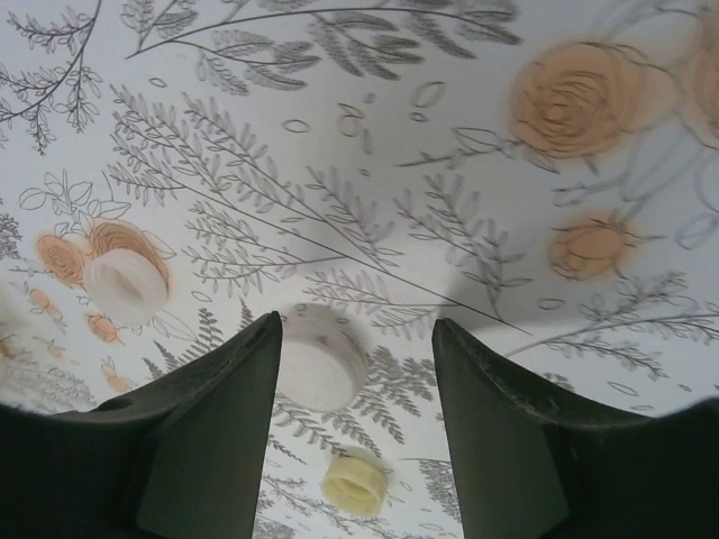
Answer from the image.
Direction in the image for moving the white cap at (322, 359) to the pale yellowish cap at (355, 483)? Answer up or down. Down
From the white cap at (322, 359), is the gripper toward the right or left edge of the image? Right
